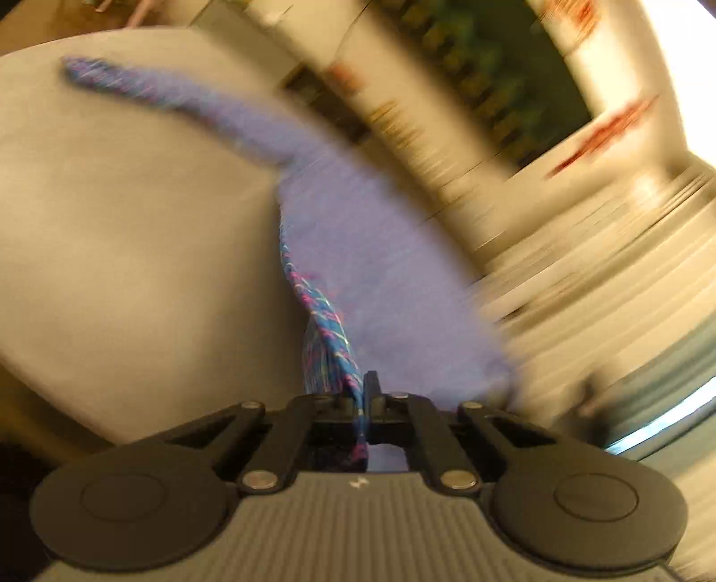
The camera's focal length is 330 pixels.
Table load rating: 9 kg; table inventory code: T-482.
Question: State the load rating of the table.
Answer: The table's load rating is 9 kg.

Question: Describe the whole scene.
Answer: The view is tilted and blurry, looking past a gripper across a pale table indoors. A purplish-blue cloth is pinched in the gripper and spreads over the table. Behind it are a pale wall with a dark panel and red decorations, along with light-coloured curtains beside a bright area.

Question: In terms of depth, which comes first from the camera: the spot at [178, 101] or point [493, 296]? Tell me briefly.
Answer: The spot at [178, 101].

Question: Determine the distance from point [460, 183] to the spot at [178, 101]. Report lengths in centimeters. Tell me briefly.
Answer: About 196 centimetres.

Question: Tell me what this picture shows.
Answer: A dark two-fingered gripper is holding the edge of a piece of purplish-blue cloth with a patterned trim over a pale tabletop.

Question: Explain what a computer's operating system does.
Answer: An operating system manages the computer's hardware and lets other programs run on it.

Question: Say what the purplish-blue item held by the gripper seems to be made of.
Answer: It seems to be made of fabric.

